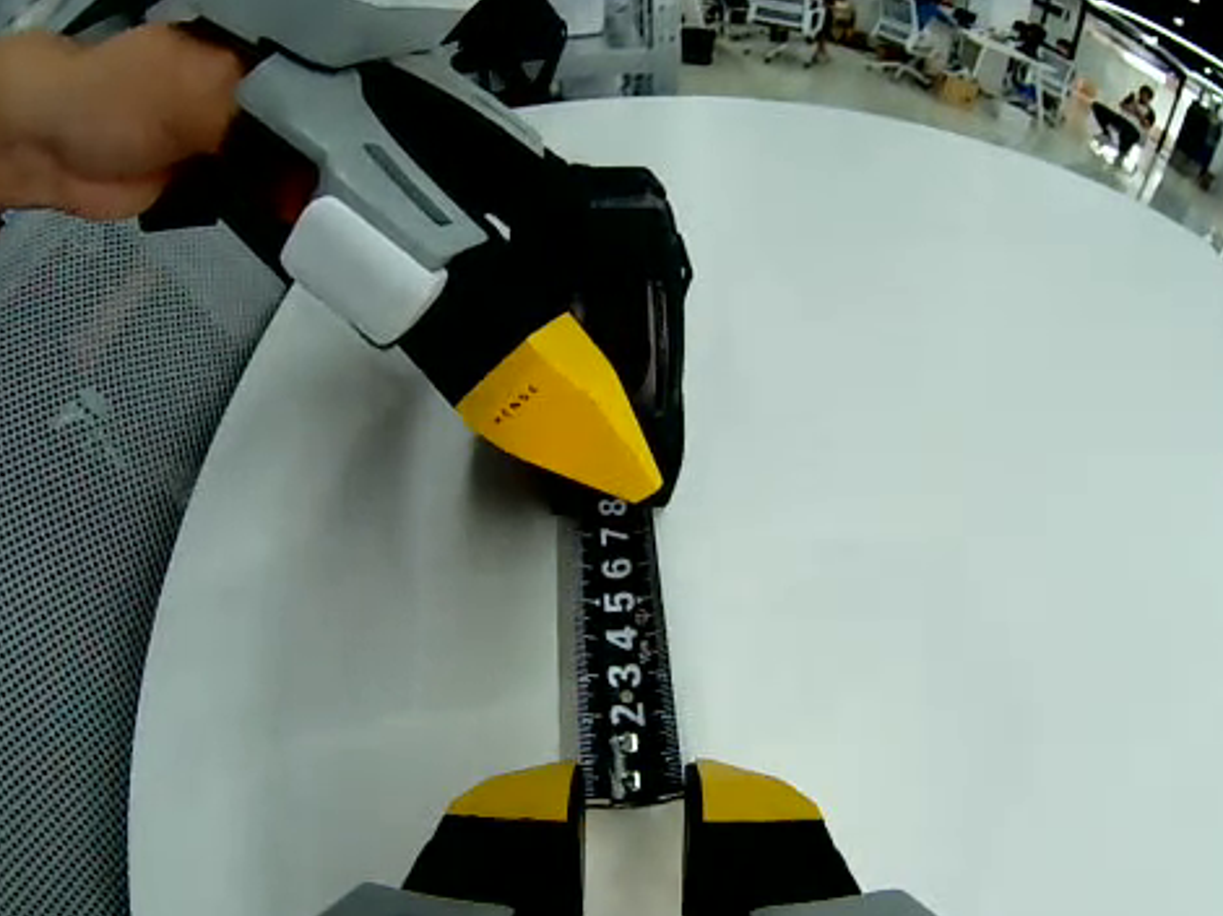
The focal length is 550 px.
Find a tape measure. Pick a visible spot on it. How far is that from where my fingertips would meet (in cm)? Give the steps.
Where the fingertips would meet: at (653, 744), depth ~ 12.5 cm
Tape measure: at (620, 649), depth ~ 12.3 cm
Forward = object depth - fingertip depth = 12.3 - 12.5 = -0.2 cm
Right of the fingertips ~ -0.8 cm
Down from the fingertips ~ -2.6 cm
Straight-line distance = sqrt(forward**2 + right**2 + down**2) = sqrt((-0.2)**2 + (-0.8)**2 + (-2.6)**2) = 2.7 cm
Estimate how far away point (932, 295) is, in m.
0.248
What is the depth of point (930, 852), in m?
0.115
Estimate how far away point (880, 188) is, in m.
0.326
